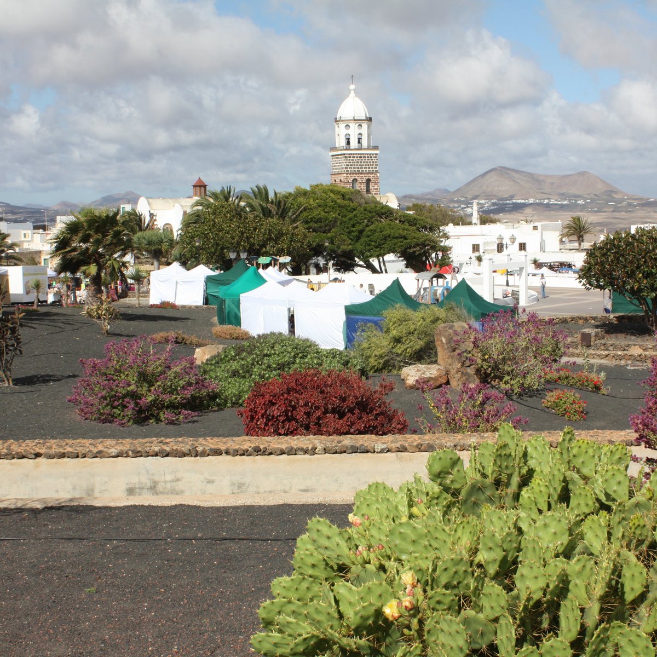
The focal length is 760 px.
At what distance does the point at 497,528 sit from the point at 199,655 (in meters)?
2.16

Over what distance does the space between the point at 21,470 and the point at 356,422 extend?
13.6ft

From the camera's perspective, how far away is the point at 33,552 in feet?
21.6

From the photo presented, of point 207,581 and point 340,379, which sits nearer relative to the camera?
point 207,581

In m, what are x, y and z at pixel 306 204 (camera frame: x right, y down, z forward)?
(-1.87, -10.46, 63.94)

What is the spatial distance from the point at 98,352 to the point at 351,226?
46358 millimetres

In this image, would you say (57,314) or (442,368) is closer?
(442,368)

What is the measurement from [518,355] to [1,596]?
33.7 ft

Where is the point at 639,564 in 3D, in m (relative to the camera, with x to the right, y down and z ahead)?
(1.61, 1.22, 3.92)

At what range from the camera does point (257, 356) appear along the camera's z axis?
45.5 feet

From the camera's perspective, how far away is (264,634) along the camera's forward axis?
406 cm

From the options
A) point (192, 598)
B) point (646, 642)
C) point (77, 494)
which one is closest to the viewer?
point (646, 642)

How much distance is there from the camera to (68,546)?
6715mm

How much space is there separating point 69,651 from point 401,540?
7.78 ft

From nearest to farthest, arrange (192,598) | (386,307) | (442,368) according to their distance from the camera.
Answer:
1. (192,598)
2. (442,368)
3. (386,307)

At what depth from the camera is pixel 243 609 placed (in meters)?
5.50

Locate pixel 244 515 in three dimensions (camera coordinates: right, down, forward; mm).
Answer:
(-854, 1901, 7703)

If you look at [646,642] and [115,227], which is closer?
[646,642]

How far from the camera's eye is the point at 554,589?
3822 millimetres

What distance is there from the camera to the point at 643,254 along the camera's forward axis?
2245 centimetres

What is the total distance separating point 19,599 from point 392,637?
3130mm

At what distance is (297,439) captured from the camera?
360 inches

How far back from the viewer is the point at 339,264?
6525 cm
